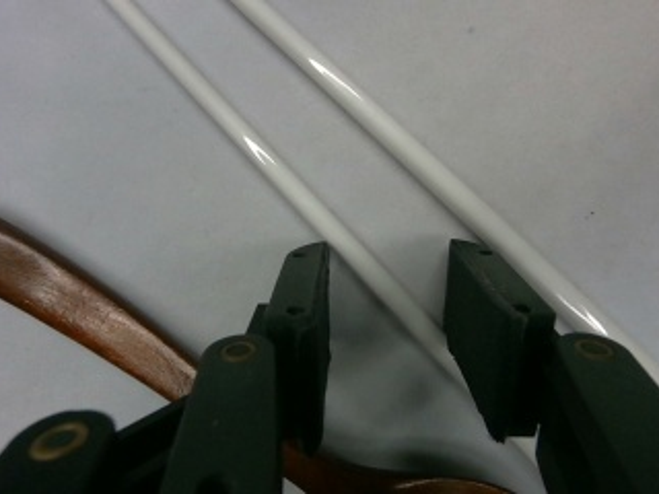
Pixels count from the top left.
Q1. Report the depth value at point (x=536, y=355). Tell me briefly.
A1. Maybe 6.8cm.

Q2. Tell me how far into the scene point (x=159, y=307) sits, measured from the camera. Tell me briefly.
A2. It's about 11.1cm away.

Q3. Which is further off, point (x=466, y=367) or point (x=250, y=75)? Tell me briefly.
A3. Point (x=250, y=75), I'd say.

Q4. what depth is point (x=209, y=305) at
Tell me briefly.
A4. Point (x=209, y=305) sits about 11.1cm away.

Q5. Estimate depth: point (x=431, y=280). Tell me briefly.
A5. It's roughly 10.8cm from the lens.

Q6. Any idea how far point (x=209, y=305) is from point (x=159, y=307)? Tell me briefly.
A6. I get 1.2cm.

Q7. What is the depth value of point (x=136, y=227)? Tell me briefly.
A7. Looks like 11.0cm.

